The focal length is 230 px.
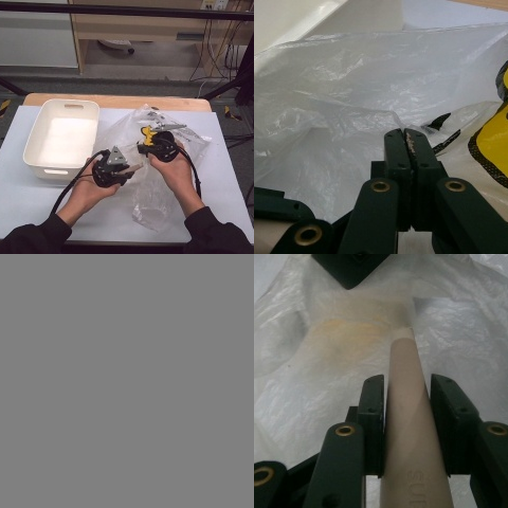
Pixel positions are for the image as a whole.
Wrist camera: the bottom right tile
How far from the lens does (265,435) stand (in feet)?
0.561

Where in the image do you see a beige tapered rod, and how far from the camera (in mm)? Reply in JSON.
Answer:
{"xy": [409, 433], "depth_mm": 76}

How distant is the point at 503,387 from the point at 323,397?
0.148 meters

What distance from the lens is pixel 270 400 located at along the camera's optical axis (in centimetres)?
18.6

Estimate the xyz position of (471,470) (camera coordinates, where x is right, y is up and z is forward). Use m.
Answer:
(0.029, -0.029, 0.074)

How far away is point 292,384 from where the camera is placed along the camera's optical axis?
0.194 m

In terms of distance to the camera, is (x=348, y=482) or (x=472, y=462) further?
(x=472, y=462)

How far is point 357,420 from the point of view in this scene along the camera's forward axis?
7.5 cm

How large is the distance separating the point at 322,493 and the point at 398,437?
0.033 meters

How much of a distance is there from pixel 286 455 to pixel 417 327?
0.516 ft

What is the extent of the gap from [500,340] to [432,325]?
0.063m

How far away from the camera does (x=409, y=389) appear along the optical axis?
96 mm

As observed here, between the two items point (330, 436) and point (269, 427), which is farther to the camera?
point (269, 427)

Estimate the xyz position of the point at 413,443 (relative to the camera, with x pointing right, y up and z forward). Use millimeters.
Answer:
(10, -20, 72)

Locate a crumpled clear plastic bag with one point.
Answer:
(266,385)

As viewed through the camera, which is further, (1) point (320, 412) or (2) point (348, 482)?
(1) point (320, 412)

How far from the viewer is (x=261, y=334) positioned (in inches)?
8.61

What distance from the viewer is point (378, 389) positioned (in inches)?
3.61

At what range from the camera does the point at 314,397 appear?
0.617 ft
